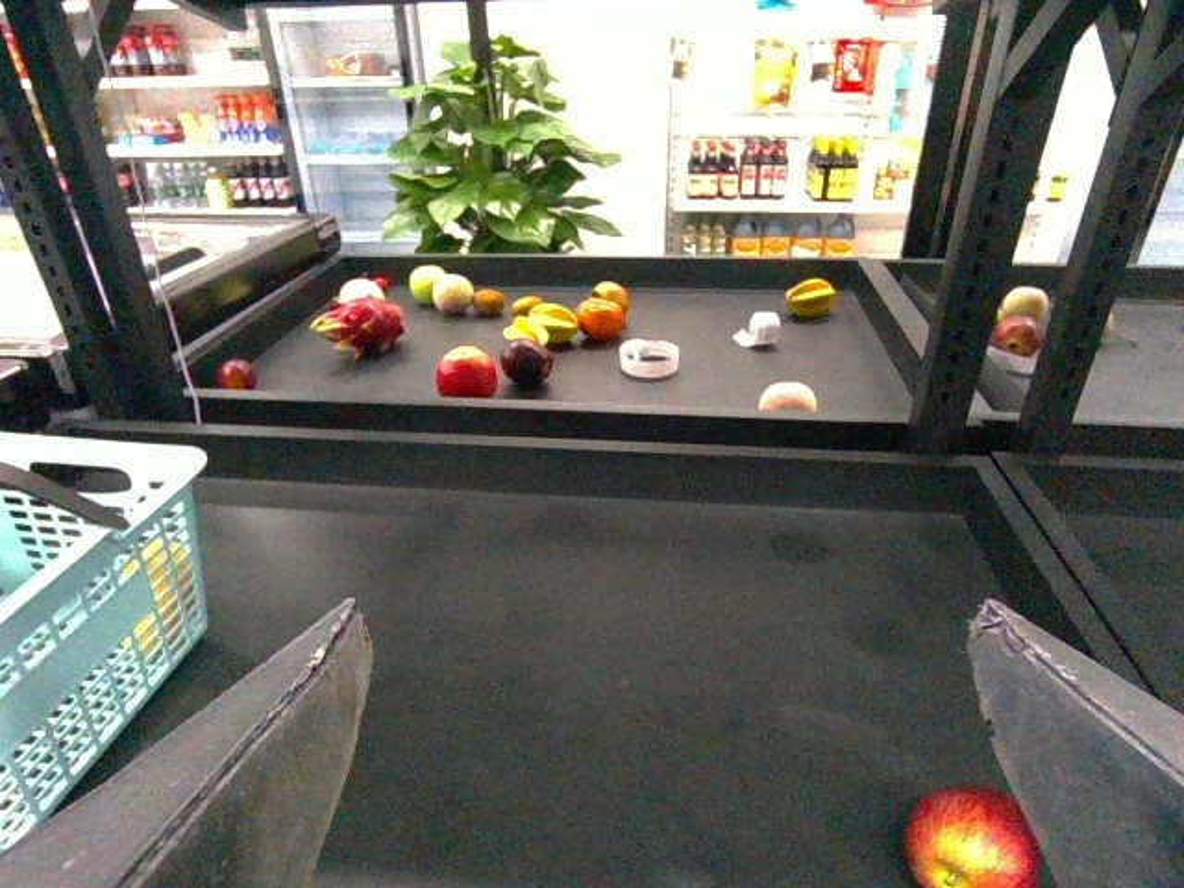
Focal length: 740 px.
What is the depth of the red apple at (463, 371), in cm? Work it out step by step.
True size ≈ 8.8 cm
Edges: (437, 371), (496, 371)
Apparent size = 496 − 437 = 59 px
Distance = focal length × true size ÷ apparent size = 740 × 8.8 ÷ 59 = 110.4 cm
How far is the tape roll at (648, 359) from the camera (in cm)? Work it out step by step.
True size ≈ 9.4 cm
Edges: (620, 358), (678, 358)
Apparent size = 678 − 620 = 58 px
Distance = focal length × true size ÷ apparent size = 740 × 9.4 ÷ 58 = 119.9 cm
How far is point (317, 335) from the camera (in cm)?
136.6
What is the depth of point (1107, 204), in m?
0.73
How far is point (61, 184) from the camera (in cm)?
87.6
